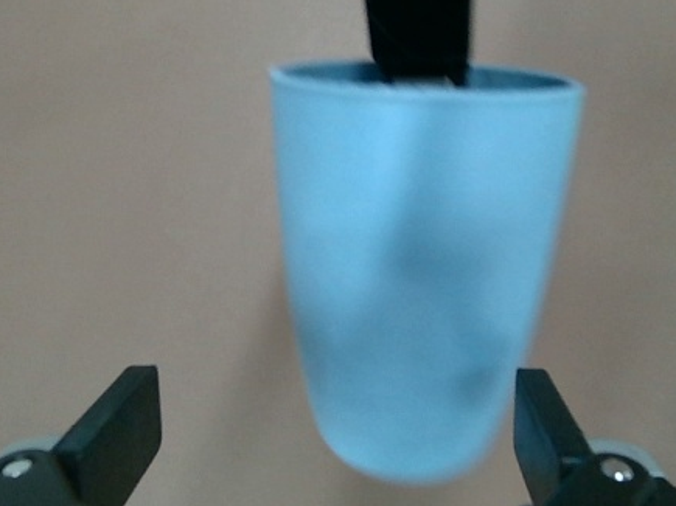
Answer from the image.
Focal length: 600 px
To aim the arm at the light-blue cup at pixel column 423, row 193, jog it 2.3 centimetres right and 5.9 centimetres up.
